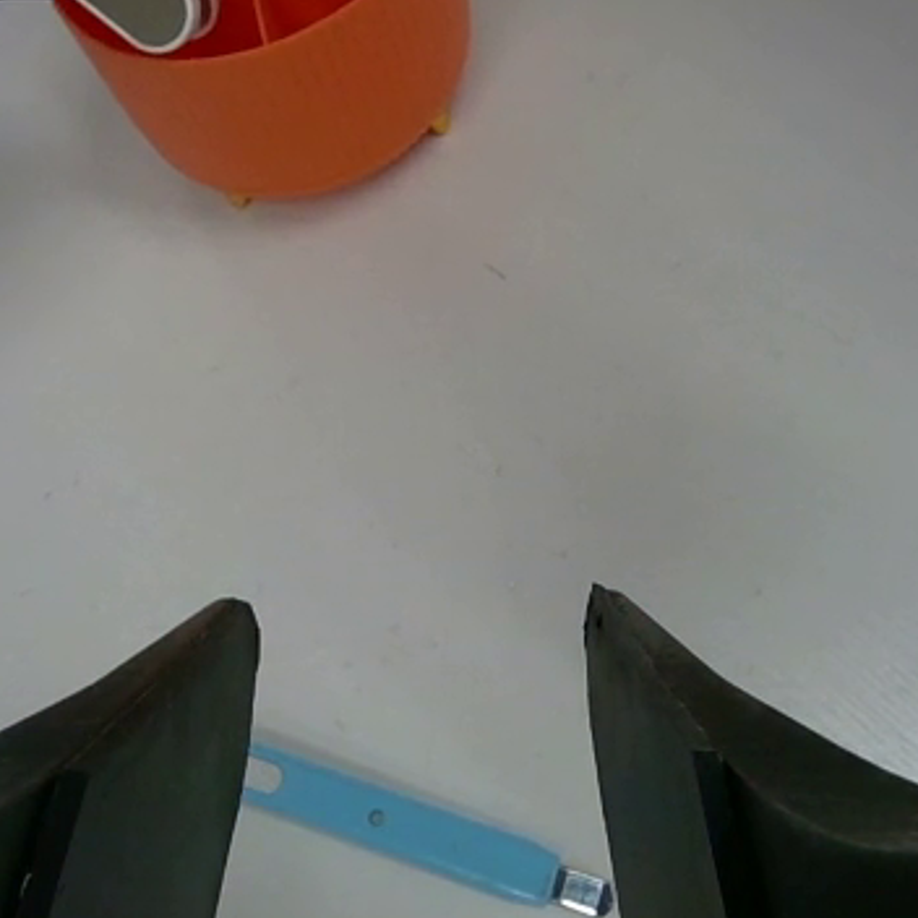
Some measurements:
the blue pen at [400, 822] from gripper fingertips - 18.4 centimetres
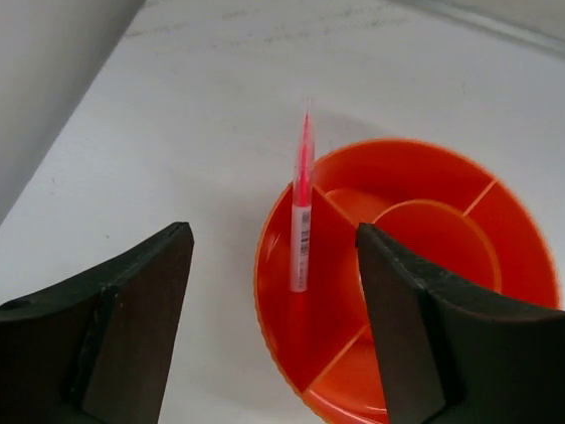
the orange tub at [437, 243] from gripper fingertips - 8.2 centimetres
